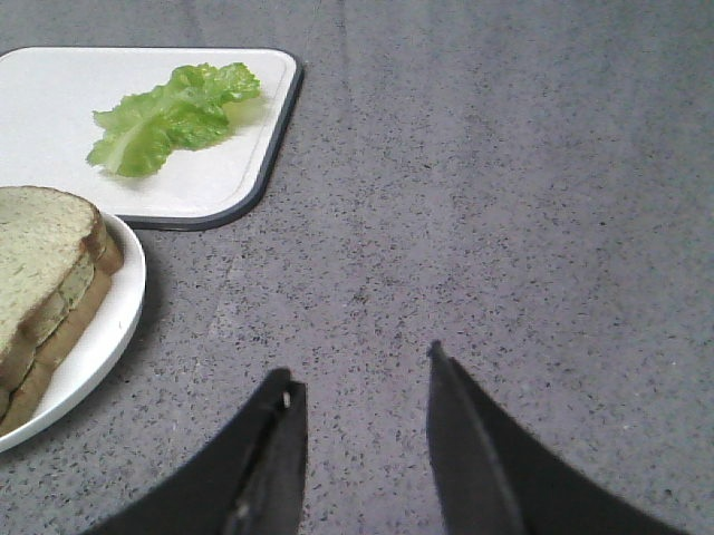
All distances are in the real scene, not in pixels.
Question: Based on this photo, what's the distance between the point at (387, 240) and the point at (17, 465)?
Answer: 23.3cm

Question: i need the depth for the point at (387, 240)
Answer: 35.8cm

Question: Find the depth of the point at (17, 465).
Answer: 26.5cm

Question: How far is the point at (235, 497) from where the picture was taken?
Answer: 6.9cm

